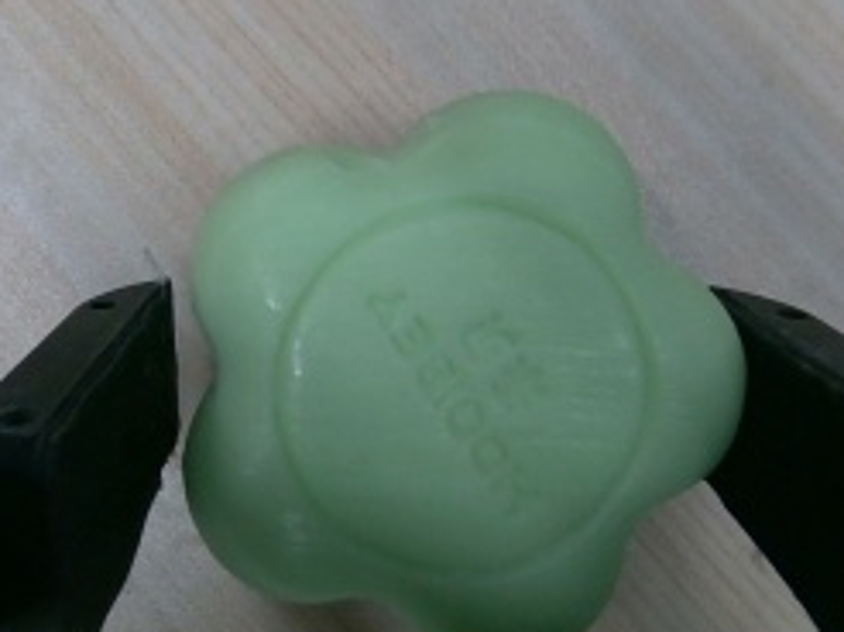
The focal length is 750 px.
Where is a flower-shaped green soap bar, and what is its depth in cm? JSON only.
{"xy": [478, 389], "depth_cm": 6.9}
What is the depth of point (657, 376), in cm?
7.1
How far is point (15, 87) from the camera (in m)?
0.110
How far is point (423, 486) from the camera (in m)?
0.069
